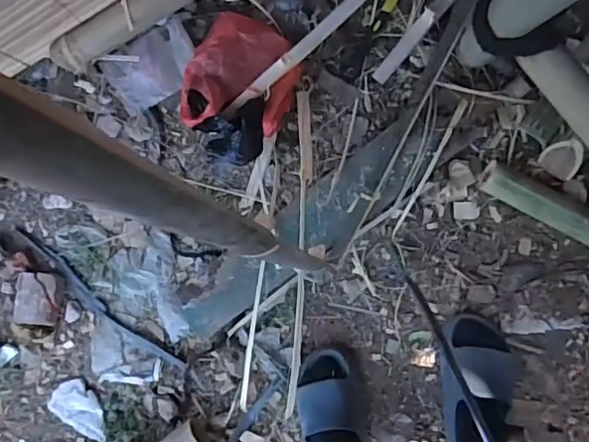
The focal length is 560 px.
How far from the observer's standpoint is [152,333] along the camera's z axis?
1.147m

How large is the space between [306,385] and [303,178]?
0.400m

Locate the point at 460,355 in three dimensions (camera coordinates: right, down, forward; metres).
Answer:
(0.311, 0.246, 1.080)

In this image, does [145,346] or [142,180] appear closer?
[142,180]

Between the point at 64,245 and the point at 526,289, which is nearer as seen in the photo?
the point at 526,289

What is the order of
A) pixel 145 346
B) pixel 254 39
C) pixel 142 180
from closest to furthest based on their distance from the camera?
1. pixel 142 180
2. pixel 254 39
3. pixel 145 346

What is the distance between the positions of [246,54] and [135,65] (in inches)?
9.95

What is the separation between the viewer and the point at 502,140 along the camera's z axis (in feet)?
3.388

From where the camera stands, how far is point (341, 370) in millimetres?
1118

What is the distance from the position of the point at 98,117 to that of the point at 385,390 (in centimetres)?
79.0

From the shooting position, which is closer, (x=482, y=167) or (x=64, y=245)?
(x=482, y=167)

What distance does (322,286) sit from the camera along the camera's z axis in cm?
110.6

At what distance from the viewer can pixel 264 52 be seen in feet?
3.393

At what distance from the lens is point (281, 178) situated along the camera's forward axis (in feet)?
3.626

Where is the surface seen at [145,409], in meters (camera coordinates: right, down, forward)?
(-0.301, 0.375, 1.188)

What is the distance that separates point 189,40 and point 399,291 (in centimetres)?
64.5

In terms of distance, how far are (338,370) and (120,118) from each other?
0.665 meters

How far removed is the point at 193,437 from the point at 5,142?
1057 millimetres

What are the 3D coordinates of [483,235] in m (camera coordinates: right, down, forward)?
(0.356, 0.024, 1.065)

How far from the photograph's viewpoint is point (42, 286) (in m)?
1.172

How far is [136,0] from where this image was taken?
100.0 cm

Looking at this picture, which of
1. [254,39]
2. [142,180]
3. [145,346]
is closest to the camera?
[142,180]

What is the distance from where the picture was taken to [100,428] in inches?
47.17
